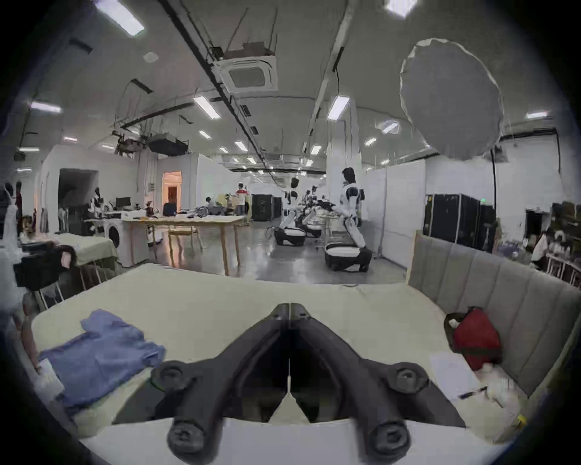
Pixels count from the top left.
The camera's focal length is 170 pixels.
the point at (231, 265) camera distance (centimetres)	253
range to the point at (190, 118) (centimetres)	609
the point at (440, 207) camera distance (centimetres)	294
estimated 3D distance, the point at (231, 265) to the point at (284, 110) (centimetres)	662
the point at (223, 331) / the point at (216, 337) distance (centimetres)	4
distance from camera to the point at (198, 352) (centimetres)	42
